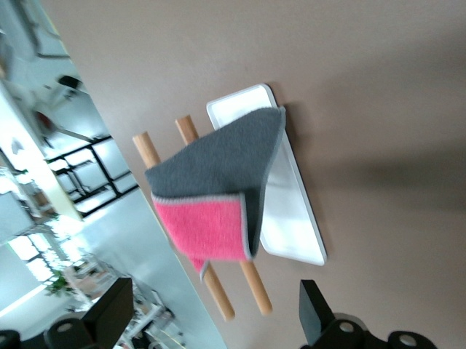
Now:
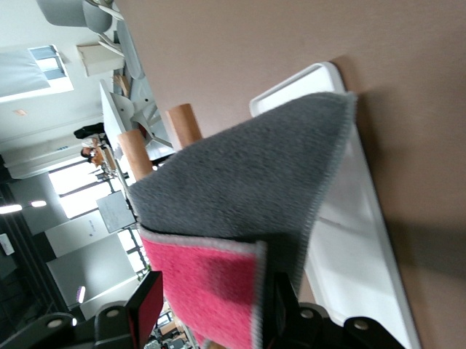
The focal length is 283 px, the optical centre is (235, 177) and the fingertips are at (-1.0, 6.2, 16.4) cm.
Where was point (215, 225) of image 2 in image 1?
[213, 187]
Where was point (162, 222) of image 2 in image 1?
[175, 190]
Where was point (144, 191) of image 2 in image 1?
[163, 173]
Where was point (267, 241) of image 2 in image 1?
[244, 191]
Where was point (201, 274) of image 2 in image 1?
[205, 218]
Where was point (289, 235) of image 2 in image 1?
[254, 187]
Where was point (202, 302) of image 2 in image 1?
[207, 235]
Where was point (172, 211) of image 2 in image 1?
[183, 183]
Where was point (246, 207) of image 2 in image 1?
[230, 174]
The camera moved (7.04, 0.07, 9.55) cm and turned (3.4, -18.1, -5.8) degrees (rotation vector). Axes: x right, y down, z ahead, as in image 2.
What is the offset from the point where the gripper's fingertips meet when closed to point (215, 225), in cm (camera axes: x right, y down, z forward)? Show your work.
In image 1: (213, 187)
Lens distortion: small
With the camera's turn undone = (213, 187) rotated by (-3.4, 18.1, 5.8) degrees = (302, 207)
Disparity in x = 302 - 215 = 87 px
Pixels from centre = 302 - 235 = 67 px
Depth = (focal length * move right - pixels from centre * move ahead) / disparity = (283 * 7.04 - 67 * 9.55) / 87 = (1992.32 - 639.85) / 87 = 1352.47 / 87 = 15.5 cm
Right of the camera = (x - centre x) * depth / focal length = (215 - 235) * 15.5 / 283 = -1.1 cm
Down from the camera = (y - centre y) * depth / focal length = (225 - 177) * 15.5 / 283 = 2.6 cm
From the fingertips = (right, down, depth) - fingertips = (-1.1, 2.6, 15.5) - (-1.0, 6.2, 16.4) = (-0.1, -3.6, -0.9) cm
Between the fingers? no
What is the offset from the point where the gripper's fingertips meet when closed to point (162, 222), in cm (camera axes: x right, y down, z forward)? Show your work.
In image 1: (175, 190)
Lens distortion: small
With the camera's turn undone = (175, 190) rotated by (-3.4, 18.1, 5.8) degrees = (263, 205)
Disparity in x = 263 - 162 = 101 px
Pixels from centre = 263 - 235 = 28 px
Depth = (focal length * move right - pixels from centre * move ahead) / disparity = (283 * 7.04 - 28 * 9.55) / 101 = (1992.32 - 267.4) / 101 = 1724.92 / 101 = 17.1 cm
Right of the camera = (x - centre x) * depth / focal length = (162 - 235) * 17.1 / 283 = -4.4 cm
Down from the camera = (y - centre y) * depth / focal length = (222 - 177) * 17.1 / 283 = 2.7 cm
From the fingertips = (right, down, depth) - fingertips = (-4.4, 2.7, 17.1) - (-1.0, 6.2, 16.4) = (-3.4, -3.5, 0.7) cm
Between the fingers? no
